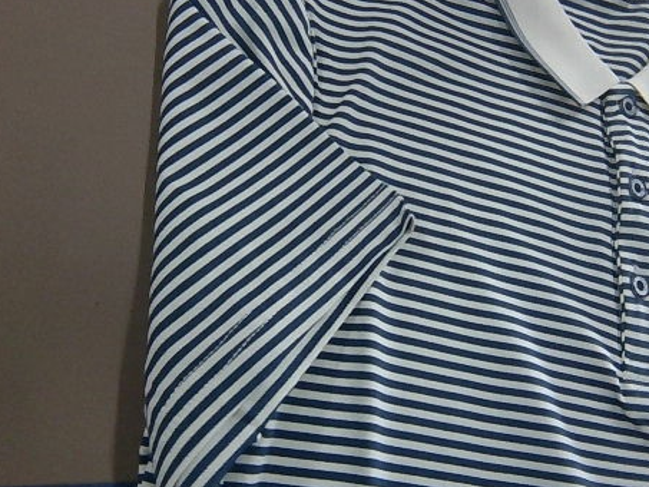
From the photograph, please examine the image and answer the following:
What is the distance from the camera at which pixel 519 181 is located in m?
0.32

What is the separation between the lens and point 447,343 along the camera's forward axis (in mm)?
282

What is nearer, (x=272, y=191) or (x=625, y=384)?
(x=272, y=191)

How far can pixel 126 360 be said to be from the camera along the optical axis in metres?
0.25

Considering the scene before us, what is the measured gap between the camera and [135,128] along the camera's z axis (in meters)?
0.27

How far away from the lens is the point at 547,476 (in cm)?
27.5

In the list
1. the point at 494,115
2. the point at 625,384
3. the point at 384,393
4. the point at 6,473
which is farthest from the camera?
the point at 494,115

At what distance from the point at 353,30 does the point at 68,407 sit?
20.5 cm

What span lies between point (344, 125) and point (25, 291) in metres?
0.15

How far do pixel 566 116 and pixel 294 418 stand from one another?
0.692 ft

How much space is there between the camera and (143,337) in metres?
0.25

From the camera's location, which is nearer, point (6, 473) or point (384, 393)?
point (6, 473)

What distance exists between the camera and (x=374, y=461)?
25.7cm

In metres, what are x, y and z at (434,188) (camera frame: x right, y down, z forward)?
(0.051, -0.025, 0.304)

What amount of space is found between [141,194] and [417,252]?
118mm

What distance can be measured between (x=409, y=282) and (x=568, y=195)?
0.10 metres

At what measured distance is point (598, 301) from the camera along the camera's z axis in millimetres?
314

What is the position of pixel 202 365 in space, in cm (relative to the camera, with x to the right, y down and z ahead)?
(-4.3, 4.3, 23.7)

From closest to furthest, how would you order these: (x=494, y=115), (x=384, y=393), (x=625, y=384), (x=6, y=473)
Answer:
(x=6, y=473), (x=384, y=393), (x=625, y=384), (x=494, y=115)

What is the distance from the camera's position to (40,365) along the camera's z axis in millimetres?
238

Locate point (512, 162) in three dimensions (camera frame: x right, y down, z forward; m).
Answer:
(0.092, -0.040, 0.323)

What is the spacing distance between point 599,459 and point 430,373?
0.09 metres

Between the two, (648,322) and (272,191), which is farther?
(648,322)
